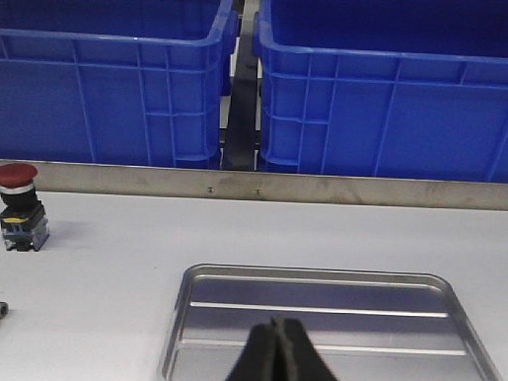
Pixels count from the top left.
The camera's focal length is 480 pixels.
**In gripper-forward terms, how far away is the grey metal tray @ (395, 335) from the tips?**
Looks like 22.1 cm.

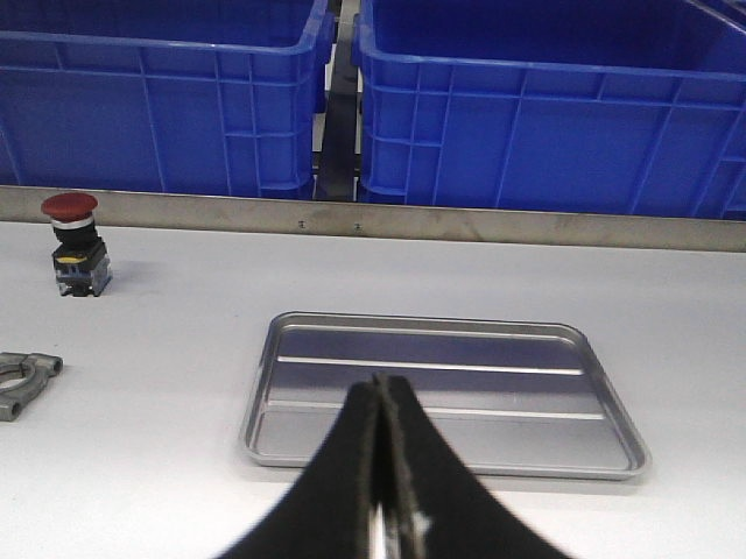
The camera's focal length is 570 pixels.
**In gripper-forward terms, how far away is the grey metal tray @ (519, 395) from the tips?**
Looks like 22.1 cm.

